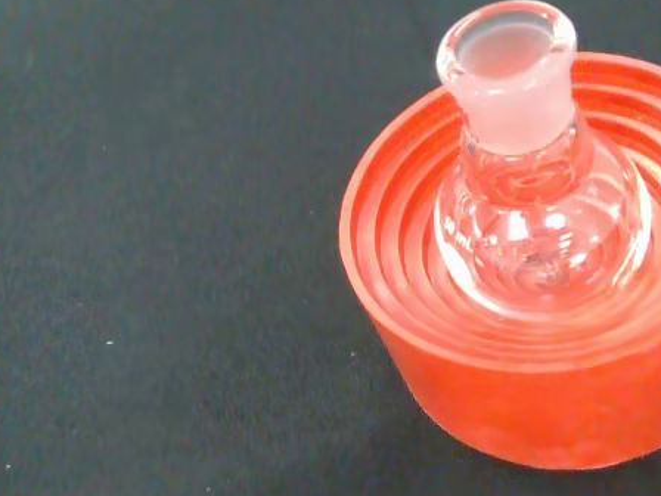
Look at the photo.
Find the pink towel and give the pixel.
This image doesn't seem to have a pink towel in it.

Could you estimate how far the spot at pixel (61,331) is from the camera? Measure in cm. A rough figure will do.
30 centimeters

Locate the round-bottom flask with one point.
(537,182)

Which is the more distant of the spot at pixel (371,276) and the spot at pixel (402,61)?
The spot at pixel (402,61)

